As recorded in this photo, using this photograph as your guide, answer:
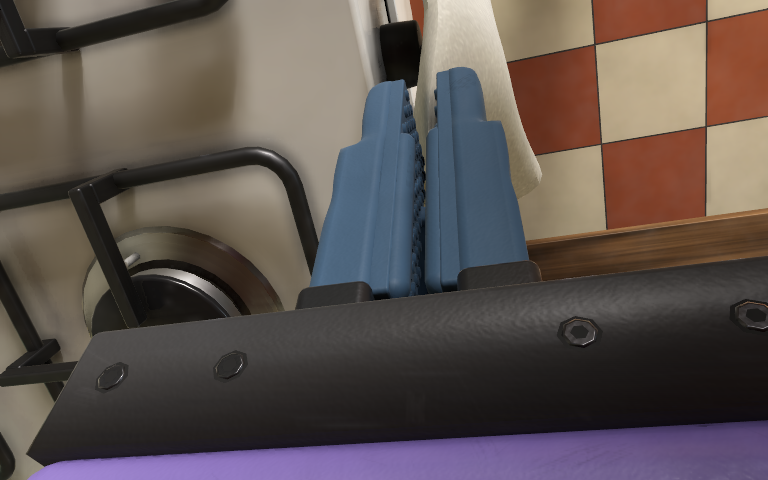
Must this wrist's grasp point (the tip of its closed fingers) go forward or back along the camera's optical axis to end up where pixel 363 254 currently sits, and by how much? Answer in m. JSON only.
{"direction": "back", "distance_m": 0.057}

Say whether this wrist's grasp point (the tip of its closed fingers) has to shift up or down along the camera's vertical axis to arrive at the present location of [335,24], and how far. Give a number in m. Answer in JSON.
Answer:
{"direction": "up", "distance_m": 0.071}

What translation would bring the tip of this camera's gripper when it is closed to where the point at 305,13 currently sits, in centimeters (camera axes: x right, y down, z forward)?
(-5.1, -7.7, 11.0)

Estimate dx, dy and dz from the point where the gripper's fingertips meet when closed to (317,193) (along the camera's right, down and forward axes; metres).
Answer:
(-0.050, 0.008, 0.145)

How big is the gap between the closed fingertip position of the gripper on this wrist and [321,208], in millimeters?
157

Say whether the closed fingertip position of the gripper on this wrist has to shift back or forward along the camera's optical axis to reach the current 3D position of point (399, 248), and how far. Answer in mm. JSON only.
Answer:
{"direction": "back", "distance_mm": 56}

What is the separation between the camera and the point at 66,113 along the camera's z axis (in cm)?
29.8

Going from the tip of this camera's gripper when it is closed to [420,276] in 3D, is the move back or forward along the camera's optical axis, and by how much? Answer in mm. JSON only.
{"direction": "back", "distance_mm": 32}

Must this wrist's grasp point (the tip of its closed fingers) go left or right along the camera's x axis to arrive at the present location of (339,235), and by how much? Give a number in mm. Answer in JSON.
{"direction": "left", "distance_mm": 21}

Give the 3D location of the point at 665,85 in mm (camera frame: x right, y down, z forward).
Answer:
(557, -306, 1056)

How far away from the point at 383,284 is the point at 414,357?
0.084 ft

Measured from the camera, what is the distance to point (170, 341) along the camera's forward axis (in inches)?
2.96

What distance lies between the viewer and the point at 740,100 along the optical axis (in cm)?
104.8

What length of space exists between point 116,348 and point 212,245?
24.5 cm

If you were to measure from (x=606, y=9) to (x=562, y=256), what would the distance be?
0.483m

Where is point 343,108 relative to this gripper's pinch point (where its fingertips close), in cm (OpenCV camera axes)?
(-3.4, -3.4, 12.5)

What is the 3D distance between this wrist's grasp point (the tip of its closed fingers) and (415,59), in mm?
161

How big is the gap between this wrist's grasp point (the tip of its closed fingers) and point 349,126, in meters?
0.134

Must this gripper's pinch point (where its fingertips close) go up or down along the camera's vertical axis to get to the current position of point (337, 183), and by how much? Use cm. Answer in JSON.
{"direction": "down", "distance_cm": 2.2}

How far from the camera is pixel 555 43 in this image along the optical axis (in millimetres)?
1056
